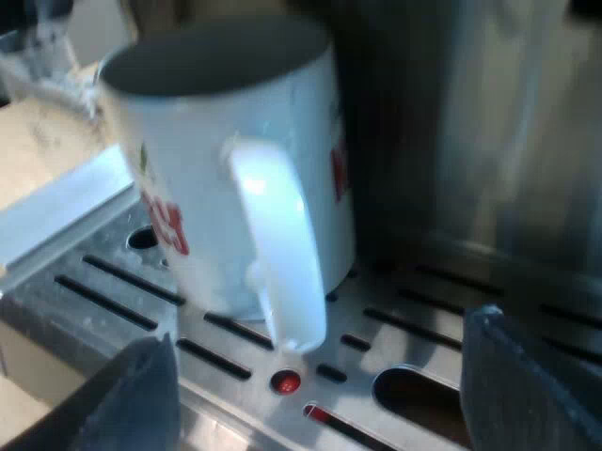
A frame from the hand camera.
Prompt: Along the viewing direction, how far away is the spot at pixel (286, 157)?
1) 27 in
2) 6 in
3) 13 in
Response: 2

Prompt: How far from the camera would you say the spot at pixel (377, 169) is?
1) 5 in
2) 9 in
Response: 2

Prompt: If you stretched a string from the spot at pixel (89, 120) straight to the spot at pixel (398, 121), how long would it be?
1) 10 in
2) 21 in
Response: 1

Prompt: How do the spot at pixel (387, 205) and the spot at pixel (308, 334) compare, which is closer to the camera?
1) the spot at pixel (308, 334)
2) the spot at pixel (387, 205)
Response: 1

Prompt: Is the spot at pixel (398, 121) out past 10 in from the camera?
1) Yes
2) No
Response: 2

